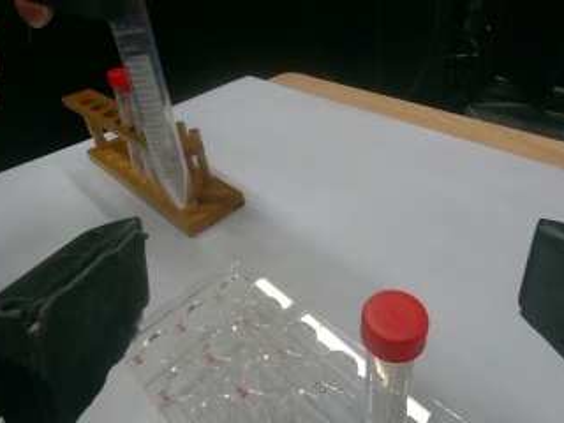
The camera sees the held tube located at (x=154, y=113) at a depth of 0.19 m.
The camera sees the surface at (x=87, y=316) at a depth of 0.06 m.
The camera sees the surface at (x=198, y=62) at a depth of 1.27 m.
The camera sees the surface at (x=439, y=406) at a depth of 0.21 m.
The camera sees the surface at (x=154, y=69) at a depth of 0.17 m.
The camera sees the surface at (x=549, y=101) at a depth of 1.46 m.
